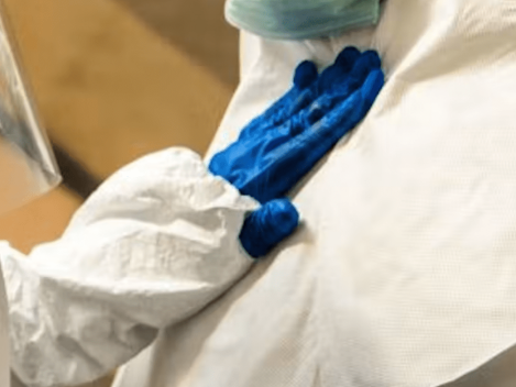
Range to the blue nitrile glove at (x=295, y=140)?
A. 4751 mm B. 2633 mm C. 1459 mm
C. 1459 mm
